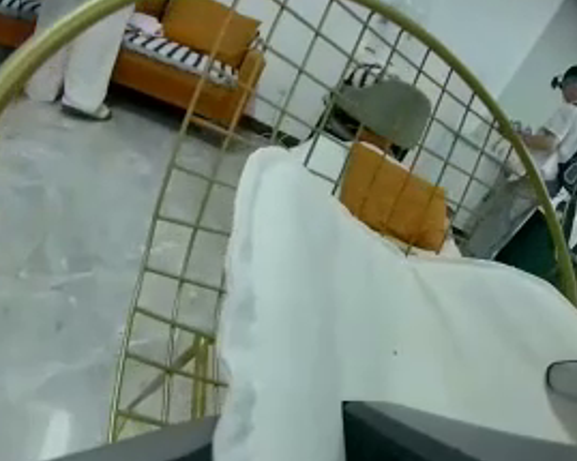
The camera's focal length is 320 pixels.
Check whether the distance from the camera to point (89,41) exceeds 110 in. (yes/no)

No

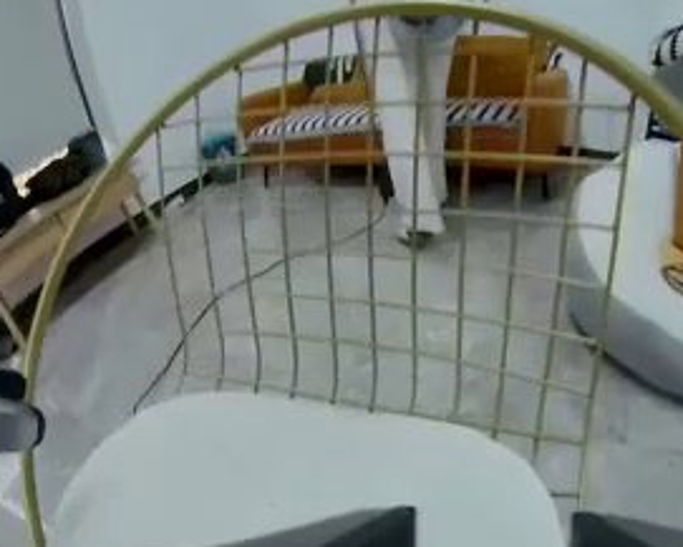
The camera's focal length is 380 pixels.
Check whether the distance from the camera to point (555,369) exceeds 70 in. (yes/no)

No

